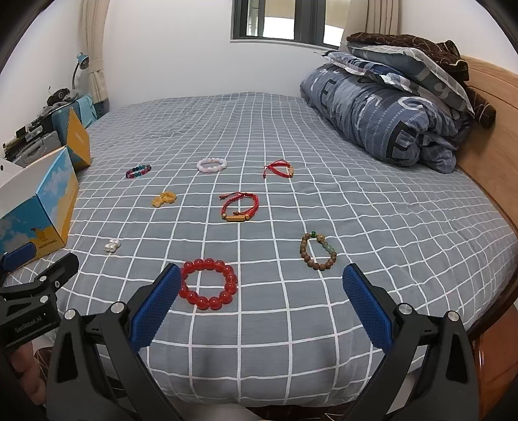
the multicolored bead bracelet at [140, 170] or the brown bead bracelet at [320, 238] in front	The brown bead bracelet.
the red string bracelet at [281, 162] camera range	45.9 cm.
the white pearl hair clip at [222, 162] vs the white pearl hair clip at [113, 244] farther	The white pearl hair clip at [222, 162].
